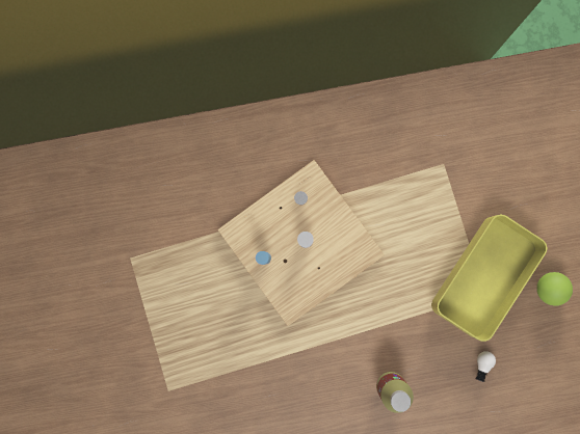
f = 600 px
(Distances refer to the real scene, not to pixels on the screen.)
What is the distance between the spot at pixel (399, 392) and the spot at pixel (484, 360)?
roughly 18.3 centimetres
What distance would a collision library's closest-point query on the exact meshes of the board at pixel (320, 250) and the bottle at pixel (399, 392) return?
roughly 16.4 centimetres
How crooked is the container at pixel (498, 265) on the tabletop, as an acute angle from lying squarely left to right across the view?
roughly 56 degrees
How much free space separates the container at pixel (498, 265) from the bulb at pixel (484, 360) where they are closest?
roughly 2.3 centimetres
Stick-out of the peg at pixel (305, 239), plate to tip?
roughly 4.2 centimetres
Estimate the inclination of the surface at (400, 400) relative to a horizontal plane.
roughly 1 degree
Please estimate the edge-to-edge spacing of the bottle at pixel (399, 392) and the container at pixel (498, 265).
roughly 12.3 centimetres
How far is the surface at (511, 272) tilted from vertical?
roughly 90 degrees
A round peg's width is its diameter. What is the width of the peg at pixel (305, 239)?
roughly 2.7 centimetres
